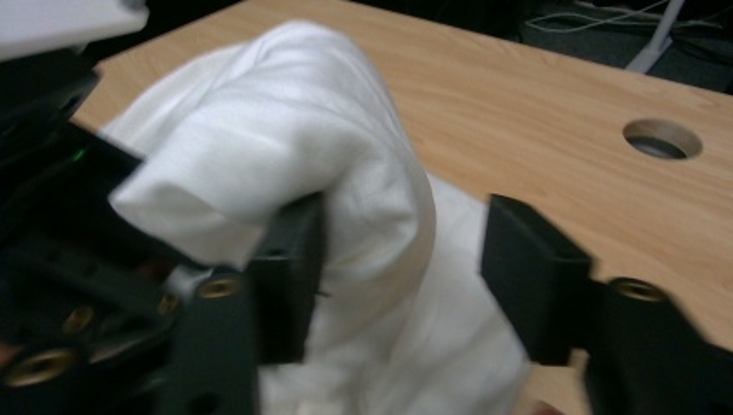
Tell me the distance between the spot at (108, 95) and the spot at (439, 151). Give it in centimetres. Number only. 35.1
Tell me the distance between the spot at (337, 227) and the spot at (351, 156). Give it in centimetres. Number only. 1.9
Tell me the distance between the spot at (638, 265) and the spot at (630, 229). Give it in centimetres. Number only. 2.7
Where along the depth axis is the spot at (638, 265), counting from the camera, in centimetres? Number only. 21.0
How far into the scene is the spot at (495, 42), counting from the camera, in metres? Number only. 0.403
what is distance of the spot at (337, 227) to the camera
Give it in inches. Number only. 4.0
